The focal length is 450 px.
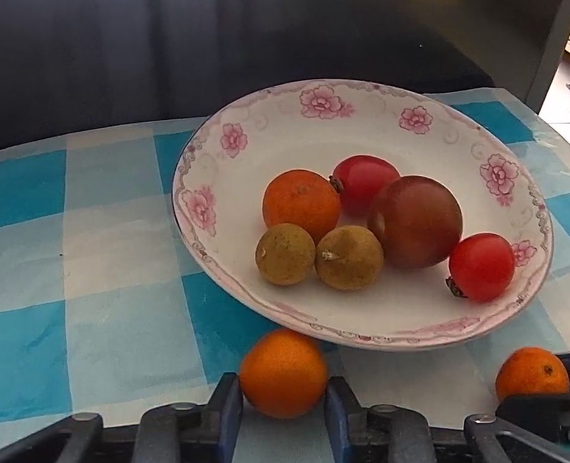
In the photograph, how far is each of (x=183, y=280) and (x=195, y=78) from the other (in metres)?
0.14

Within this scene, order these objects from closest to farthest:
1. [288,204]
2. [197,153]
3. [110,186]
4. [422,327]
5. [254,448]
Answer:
[254,448], [422,327], [288,204], [197,153], [110,186]

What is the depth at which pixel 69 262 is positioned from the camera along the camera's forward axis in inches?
7.95

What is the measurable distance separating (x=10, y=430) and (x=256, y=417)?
0.10m

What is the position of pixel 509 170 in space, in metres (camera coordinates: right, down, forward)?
(0.122, -0.036, 0.225)

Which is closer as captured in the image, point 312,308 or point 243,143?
point 312,308

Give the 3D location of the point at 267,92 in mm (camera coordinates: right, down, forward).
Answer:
(-10, -80, 253)

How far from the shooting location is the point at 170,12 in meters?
0.24

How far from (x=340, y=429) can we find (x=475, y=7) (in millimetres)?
318

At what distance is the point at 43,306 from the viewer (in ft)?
0.60

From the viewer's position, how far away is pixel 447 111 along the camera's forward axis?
252 millimetres

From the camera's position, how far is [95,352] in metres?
0.17

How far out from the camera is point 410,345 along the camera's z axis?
0.482 ft

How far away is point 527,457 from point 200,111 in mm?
272

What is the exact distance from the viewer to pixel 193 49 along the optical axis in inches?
10.20

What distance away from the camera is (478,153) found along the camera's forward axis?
24.1 centimetres

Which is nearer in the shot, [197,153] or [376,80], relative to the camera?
[197,153]

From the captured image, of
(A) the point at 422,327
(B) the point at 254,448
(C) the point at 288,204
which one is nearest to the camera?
(B) the point at 254,448

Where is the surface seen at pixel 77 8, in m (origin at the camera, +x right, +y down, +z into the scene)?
(-0.114, -0.127, 0.213)

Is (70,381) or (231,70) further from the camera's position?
(231,70)

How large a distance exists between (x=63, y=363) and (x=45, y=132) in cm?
16.5

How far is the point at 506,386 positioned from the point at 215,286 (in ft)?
0.43

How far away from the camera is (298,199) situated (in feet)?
0.64
